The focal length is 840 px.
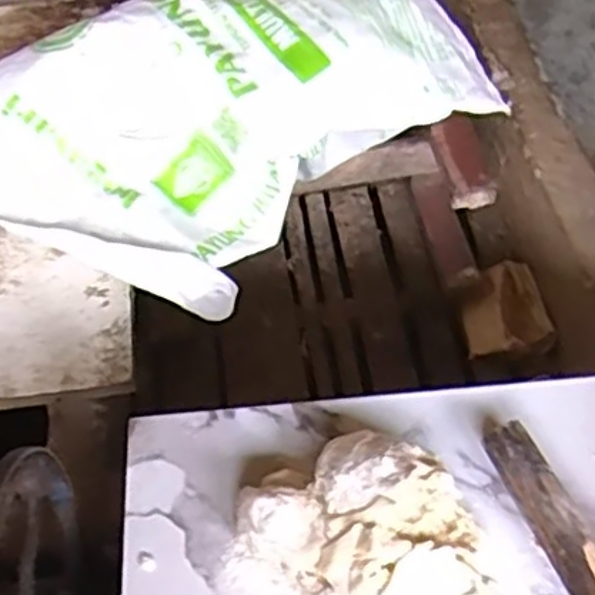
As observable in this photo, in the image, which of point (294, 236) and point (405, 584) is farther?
point (294, 236)

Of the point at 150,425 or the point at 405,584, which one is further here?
the point at 150,425

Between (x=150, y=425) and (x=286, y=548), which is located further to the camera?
(x=150, y=425)

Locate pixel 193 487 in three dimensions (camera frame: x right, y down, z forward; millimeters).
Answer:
(-82, 150, 652)

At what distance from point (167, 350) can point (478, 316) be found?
42.6 centimetres

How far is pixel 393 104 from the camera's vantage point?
40.78 inches

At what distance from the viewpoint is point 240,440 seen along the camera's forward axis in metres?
0.68

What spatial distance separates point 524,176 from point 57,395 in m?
0.68

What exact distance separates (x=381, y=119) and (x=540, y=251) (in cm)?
28.8

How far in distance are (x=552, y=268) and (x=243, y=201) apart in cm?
42.8

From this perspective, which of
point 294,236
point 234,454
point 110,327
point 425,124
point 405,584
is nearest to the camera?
point 405,584

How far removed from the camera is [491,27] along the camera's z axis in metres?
1.31

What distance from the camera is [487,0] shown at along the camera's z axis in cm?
136.5

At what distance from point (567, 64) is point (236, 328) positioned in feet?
3.22

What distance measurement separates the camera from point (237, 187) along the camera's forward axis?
3.341 ft

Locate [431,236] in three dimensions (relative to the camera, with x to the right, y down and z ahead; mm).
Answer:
(188, -86, 1204)

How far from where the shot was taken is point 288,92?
3.272 ft

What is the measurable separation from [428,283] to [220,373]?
314 mm

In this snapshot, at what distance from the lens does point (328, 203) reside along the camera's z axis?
1309 mm

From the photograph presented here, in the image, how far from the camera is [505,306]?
1.15m

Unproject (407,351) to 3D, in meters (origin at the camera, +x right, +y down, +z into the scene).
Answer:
(0.145, 0.073, 1.127)

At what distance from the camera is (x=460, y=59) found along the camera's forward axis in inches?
44.68

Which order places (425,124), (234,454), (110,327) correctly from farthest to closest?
(425,124) > (110,327) > (234,454)
